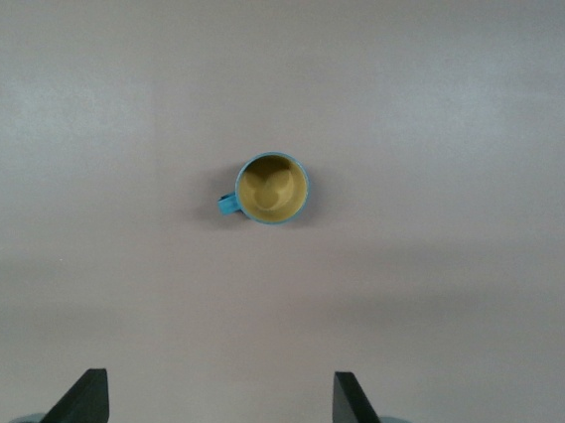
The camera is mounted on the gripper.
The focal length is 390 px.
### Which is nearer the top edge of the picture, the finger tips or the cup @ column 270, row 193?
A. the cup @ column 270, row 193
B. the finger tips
A

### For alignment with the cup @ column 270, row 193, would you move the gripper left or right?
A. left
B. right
B

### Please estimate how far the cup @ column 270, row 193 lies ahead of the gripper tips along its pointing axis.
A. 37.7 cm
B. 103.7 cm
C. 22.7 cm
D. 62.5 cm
A

